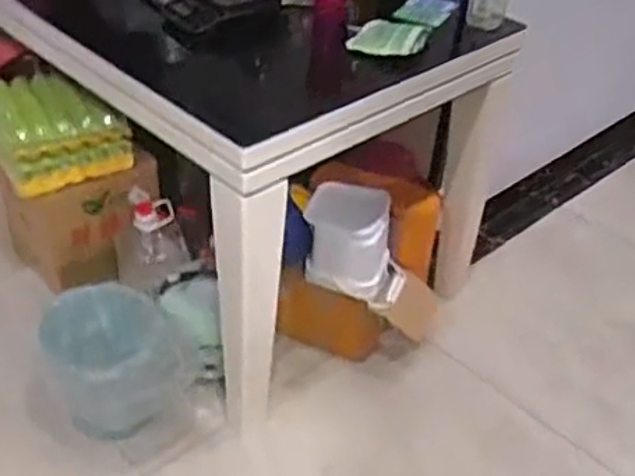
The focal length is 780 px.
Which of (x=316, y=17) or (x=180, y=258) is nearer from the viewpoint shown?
(x=316, y=17)

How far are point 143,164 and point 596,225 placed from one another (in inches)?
52.57

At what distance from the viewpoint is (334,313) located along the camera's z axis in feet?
5.881

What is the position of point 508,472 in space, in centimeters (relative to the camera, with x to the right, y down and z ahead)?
(41.5, 51.1, 169.1)

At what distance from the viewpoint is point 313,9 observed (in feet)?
5.596

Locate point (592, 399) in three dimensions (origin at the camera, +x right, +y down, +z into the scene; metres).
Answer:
(0.660, 0.391, 1.894)

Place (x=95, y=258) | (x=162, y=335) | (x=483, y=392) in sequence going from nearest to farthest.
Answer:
(x=162, y=335) → (x=483, y=392) → (x=95, y=258)

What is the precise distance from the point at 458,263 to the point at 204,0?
2.857 feet

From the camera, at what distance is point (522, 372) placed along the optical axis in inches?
77.06

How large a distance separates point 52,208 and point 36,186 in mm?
165

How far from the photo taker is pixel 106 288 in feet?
5.279

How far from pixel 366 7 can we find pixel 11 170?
927 mm

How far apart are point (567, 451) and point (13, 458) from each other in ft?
3.977

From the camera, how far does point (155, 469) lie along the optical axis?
1573 mm

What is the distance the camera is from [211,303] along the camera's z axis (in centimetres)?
172.4

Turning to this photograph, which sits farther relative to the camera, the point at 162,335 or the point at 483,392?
the point at 483,392

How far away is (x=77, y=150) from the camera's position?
1830 millimetres

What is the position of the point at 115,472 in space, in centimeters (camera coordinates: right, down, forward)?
(-41.8, 48.4, 156.6)

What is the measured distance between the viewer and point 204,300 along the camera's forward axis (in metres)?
1.728

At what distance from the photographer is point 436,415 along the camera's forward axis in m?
1.780

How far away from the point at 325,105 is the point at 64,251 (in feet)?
2.574

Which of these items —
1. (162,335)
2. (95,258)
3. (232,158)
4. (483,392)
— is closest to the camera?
(232,158)
